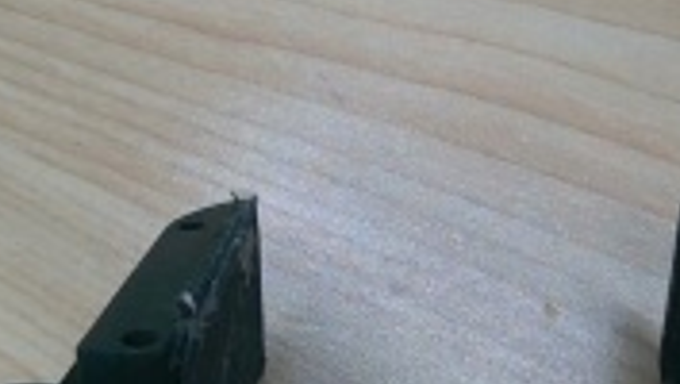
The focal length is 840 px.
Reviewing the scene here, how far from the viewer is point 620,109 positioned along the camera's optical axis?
12.7cm

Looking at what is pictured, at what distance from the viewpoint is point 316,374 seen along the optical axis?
0.108 metres

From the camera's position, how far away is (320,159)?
12.6 centimetres

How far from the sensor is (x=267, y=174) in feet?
0.410

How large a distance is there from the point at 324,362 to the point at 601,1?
0.254ft

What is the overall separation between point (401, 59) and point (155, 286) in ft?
0.232

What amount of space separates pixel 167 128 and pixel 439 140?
4.2 centimetres

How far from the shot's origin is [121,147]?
5.09 inches

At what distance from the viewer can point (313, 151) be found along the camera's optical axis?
0.127m

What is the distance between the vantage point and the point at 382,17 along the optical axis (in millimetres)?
140

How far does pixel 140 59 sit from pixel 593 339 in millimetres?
83

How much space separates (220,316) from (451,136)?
5.9cm

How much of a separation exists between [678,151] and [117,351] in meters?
0.090

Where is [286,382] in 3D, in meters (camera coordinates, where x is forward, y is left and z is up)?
(0.107, 0.007, -0.025)

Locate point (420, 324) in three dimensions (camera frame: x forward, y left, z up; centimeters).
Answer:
(11.0, -1.1, -1.8)

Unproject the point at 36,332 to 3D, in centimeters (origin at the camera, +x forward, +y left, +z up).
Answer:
(11.4, 4.0, -1.9)

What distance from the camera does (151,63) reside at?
0.138m

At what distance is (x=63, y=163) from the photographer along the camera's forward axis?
12.8 cm
